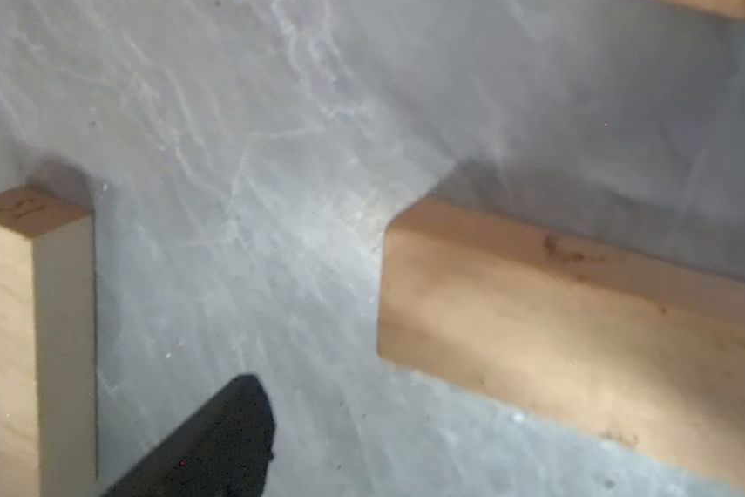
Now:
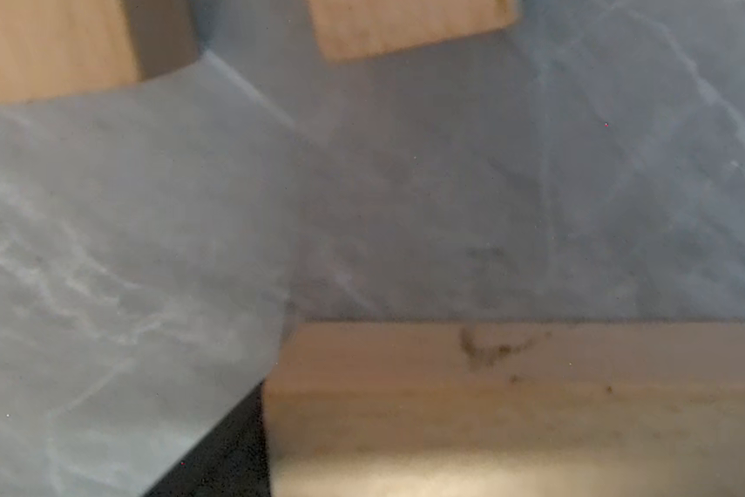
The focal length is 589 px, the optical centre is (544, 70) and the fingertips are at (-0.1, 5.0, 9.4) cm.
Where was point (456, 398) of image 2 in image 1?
[530, 278]
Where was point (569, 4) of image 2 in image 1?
out of view
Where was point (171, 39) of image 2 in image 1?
out of view
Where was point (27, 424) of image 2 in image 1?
[237, 132]
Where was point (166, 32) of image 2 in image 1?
out of view
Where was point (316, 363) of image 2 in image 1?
[432, 219]
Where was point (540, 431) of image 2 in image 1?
[595, 329]
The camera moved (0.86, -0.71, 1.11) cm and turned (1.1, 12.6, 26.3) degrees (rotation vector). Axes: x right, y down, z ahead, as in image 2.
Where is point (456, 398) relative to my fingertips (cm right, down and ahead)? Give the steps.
Match in image 1: (530, 278)
Lens distortion: small
Corrected for the turn = (530, 278) rotated by (-1.1, -12.6, -26.3) degrees = (501, 307)
Disparity in y = 307 - 398 = -91 px
Pixels from centre = 307 - 70 = 237 px
Depth = (focal length * move down - pixels from centre * move ahead) / disparity = (589 * (-0.71) - 237 * 1.11) / (-91) = (-418.19 - 263.07) / (-91) = -681.26 / (-91) = 7.5 cm
Right of the camera ≈ -1.1 cm
Down from the camera ≈ 3.9 cm
Offset = (right, down, depth) - fingertips = (-1.1, 3.9, 7.5) - (-0.1, 5.0, 9.4) = (-1.0, -1.1, -1.9) cm
Is that point where the fingertips would close? no
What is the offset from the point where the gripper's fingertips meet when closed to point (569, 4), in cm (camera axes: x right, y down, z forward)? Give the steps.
Match in image 1: out of view, so can't triangulate
Estimated depth ≈ 8.5 cm
Right of the camera = (x - centre x) * depth / focal length = (569 - 544) * 8.5 / 589 = 0.4 cm
Down from the camera = (y - centre y) * depth / focal length = (4 - 70) * 8.5 / 589 = -1.0 cm
Offset = (right, down, depth) - fingertips = (0.4, -1.0, 8.5) - (-0.1, 5.0, 9.4) = (0.5, -6.0, -0.9) cm
Is that point where the fingertips would close? no
